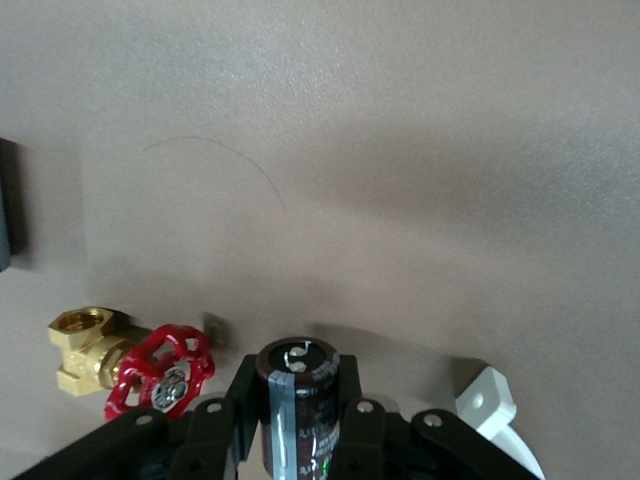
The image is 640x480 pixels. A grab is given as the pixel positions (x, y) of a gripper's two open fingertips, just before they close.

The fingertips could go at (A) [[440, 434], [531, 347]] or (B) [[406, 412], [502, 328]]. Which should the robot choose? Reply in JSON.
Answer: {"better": "A", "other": "slips"}

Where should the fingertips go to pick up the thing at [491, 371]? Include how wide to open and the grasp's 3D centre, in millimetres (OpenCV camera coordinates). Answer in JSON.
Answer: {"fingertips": [[446, 347], [530, 423]], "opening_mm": 49, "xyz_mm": [68, 58, 158]}

